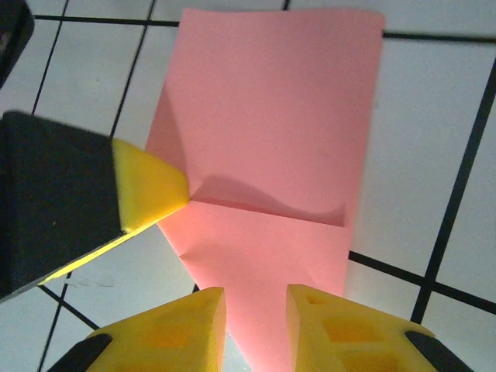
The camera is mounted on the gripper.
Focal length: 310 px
**Question:** In 3D, how far are the fingertips from the paper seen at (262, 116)?
**Answer:** ~99 mm.

